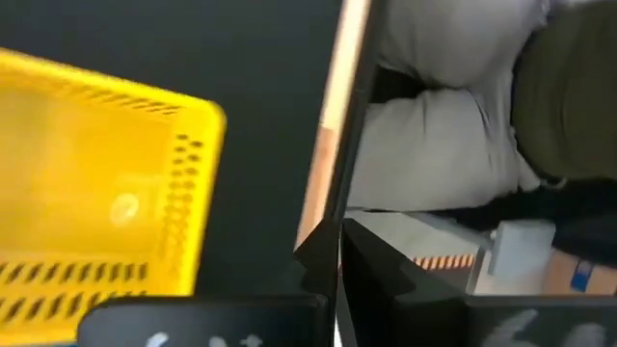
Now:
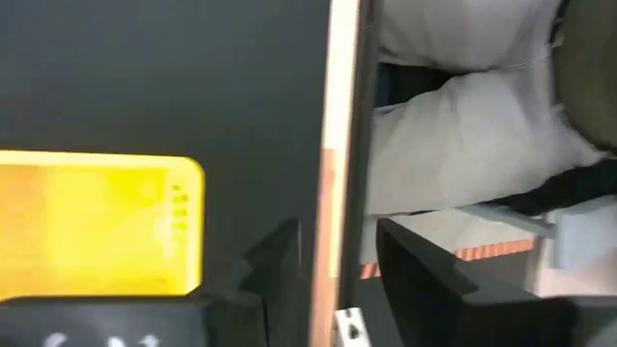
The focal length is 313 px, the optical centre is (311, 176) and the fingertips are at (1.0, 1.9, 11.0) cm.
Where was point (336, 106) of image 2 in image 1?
[337, 90]
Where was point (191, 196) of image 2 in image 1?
[206, 142]
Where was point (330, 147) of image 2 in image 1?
[326, 127]
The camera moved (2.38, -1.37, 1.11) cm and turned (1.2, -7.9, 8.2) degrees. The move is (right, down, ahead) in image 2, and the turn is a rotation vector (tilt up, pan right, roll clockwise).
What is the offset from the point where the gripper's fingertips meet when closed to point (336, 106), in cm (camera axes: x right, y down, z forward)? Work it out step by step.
Match in image 1: (337, 90)
Lens distortion: small
With the camera's turn undone = (337, 90) rotated by (-1.2, 7.9, -8.2) degrees = (368, 90)
Parallax in x = 368 - 336 = 32 px
Pixels from centre = 368 - 311 = 57 px
Depth = (focal length · move right - pixels from centre · move ahead) / parallax = (313 · 2.38 - 57 · 1.11) / 32 = (744.94 - 63.27) / 32 = 681.67 / 32 = 21.3 cm
Right of the camera = (x - centre x) · depth / focal length = (336 - 311) · 21.3 / 313 = 1.7 cm
Down from the camera = (y - centre y) · depth / focal length = (106 - 176) · 21.3 / 313 = -4.8 cm
From the fingertips = (right, down, depth) - fingertips = (1.7, -4.8, 21.3) - (1.0, 1.9, 11.0) = (0.7, -6.7, 10.3) cm
Is that point where the fingertips would close? no
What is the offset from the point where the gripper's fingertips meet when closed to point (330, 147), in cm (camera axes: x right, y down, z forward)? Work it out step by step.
Match in image 1: (326, 127)
Lens distortion: small
With the camera's turn undone = (326, 127) rotated by (-1.2, 7.9, -8.2) degrees = (363, 128)
Parallax in x = 363 - 330 = 33 px
Pixels from centre = 363 - 311 = 52 px
Depth = (focal length · move right - pixels from centre · move ahead) / parallax = (313 · 2.38 - 52 · 1.11) / 33 = (744.94 - 57.72) / 33 = 687.22 / 33 = 20.8 cm
Right of the camera = (x - centre x) · depth / focal length = (330 - 311) · 20.8 / 313 = 1.3 cm
Down from the camera = (y - centre y) · depth / focal length = (147 - 176) · 20.8 / 313 = -1.9 cm
From the fingertips = (right, down, depth) - fingertips = (1.3, -1.9, 20.8) - (1.0, 1.9, 11.0) = (0.3, -3.8, 9.8) cm
Is that point where the fingertips would close? no
